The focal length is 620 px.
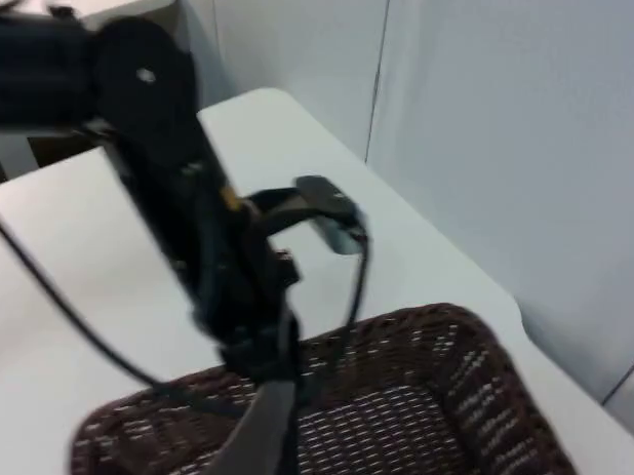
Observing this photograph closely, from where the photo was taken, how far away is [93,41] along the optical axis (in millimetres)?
282

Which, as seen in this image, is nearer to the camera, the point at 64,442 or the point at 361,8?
the point at 64,442

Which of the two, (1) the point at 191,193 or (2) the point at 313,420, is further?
(2) the point at 313,420

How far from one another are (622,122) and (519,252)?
0.648 feet

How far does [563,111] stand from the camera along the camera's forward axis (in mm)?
525

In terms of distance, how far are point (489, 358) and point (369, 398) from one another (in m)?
0.13

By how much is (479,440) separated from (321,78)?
49.6 centimetres

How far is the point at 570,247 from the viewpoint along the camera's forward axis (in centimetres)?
59.0

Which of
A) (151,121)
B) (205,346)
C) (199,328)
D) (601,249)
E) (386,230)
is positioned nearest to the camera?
(151,121)

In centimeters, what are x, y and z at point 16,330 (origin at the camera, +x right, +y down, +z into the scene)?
(-30.5, 9.5, 63.9)

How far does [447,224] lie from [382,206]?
88mm

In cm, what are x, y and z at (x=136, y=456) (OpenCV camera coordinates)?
(-14.5, 17.6, 50.3)

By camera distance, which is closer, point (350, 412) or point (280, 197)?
point (280, 197)

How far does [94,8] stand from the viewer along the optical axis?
1042mm

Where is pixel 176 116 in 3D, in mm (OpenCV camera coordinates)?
(-68, -58, 304)

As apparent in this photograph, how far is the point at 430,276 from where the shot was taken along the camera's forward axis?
2.332 feet

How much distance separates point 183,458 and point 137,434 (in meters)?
0.06

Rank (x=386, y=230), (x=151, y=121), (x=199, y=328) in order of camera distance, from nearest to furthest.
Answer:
(x=151, y=121) < (x=199, y=328) < (x=386, y=230)

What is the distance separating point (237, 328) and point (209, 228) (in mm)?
68

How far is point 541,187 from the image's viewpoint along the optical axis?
0.58 metres

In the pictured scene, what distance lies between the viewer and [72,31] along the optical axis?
27.9 centimetres

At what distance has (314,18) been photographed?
2.541 ft

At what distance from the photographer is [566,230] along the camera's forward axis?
0.58m
